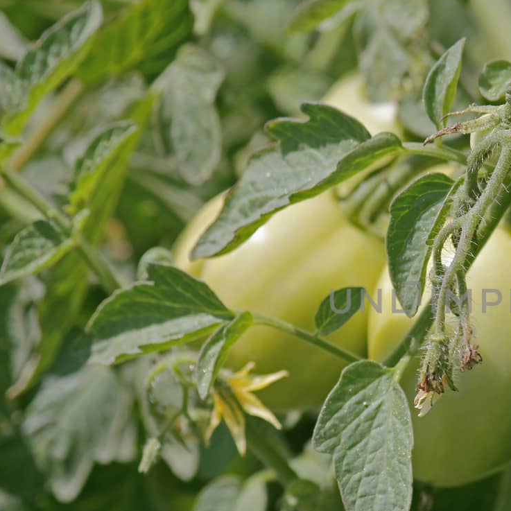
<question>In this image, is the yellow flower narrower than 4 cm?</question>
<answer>Yes.</answer>
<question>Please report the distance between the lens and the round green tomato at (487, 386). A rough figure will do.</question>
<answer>Looks like 42 cm.</answer>
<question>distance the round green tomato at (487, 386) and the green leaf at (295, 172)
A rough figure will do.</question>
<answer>Close to 8 cm.</answer>
